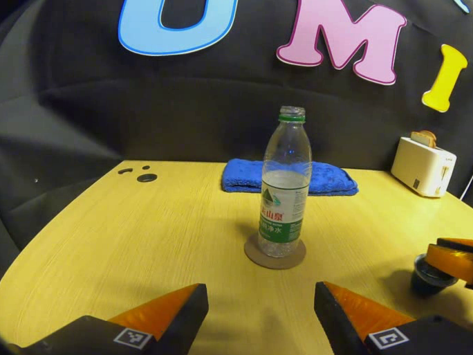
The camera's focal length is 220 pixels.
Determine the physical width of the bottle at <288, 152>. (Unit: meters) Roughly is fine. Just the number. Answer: 0.05
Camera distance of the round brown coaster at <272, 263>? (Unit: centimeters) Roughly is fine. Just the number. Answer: 29
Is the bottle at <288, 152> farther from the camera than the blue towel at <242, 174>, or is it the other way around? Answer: blue towel
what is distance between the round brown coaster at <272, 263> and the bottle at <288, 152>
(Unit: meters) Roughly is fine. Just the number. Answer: 0.17
